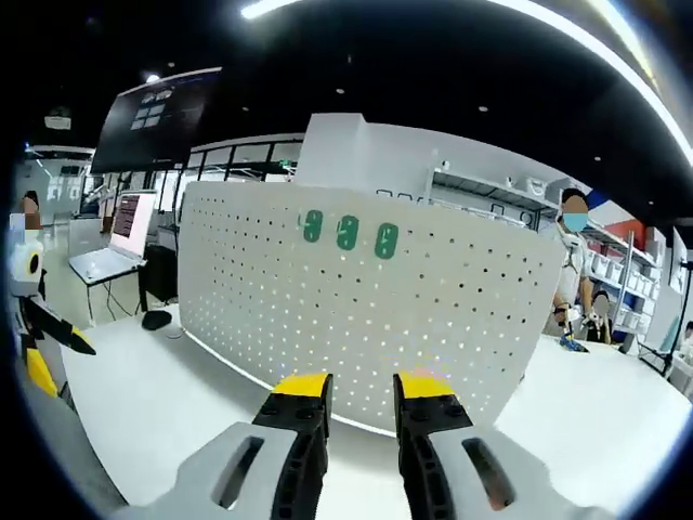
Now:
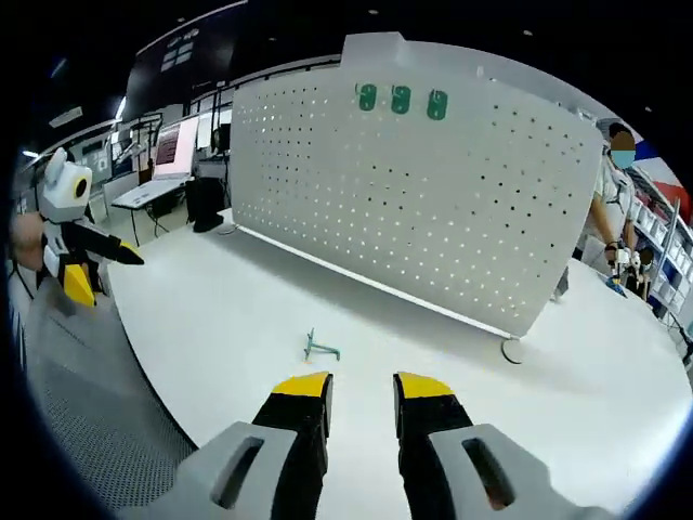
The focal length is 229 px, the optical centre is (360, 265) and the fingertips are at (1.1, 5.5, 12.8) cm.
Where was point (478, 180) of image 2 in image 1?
[431, 302]
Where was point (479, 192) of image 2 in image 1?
[432, 313]
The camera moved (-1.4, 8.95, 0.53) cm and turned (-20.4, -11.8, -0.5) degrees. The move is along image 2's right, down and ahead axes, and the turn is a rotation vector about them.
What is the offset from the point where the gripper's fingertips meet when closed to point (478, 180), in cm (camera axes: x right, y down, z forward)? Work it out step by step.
In image 1: (431, 302)
Lens distortion: too large to triangulate
Depth ≈ 25.9 cm
Right of the camera ≈ 15.6 cm
Down from the camera ≈ -11.3 cm
Offset = (right, down, depth) − fingertips = (15.6, -11.3, 25.9) − (1.1, 5.5, 12.8) = (14.5, -16.8, 13.1) cm
Between the fingers? no
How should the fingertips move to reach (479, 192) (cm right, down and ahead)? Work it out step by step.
In image 1: (432, 313)
Lens distortion: too large to triangulate
Depth ≈ 26.5 cm
Right of the camera ≈ 15.9 cm
Down from the camera ≈ -9.8 cm
Offset = (right, down, depth) − fingertips = (15.9, -9.8, 26.5) − (1.1, 5.5, 12.8) = (14.8, -15.3, 13.7) cm
Between the fingers? no
